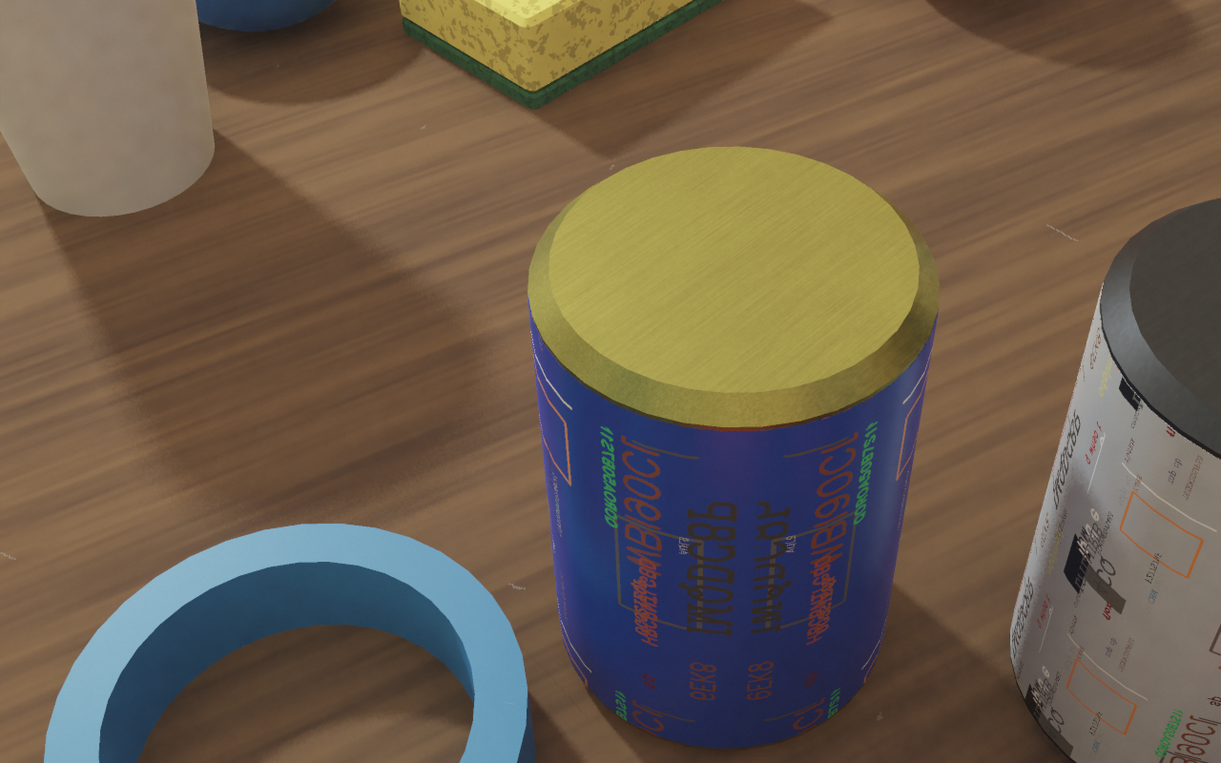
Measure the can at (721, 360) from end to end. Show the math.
True size ≈ 12.5 cm
Opposite edges: (658, 737), (758, 148)
Apparent size = √((758 - 658)² + (737 - 148)²) = 597 px
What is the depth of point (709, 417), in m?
0.249
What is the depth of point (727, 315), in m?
0.261
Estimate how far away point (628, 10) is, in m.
0.495
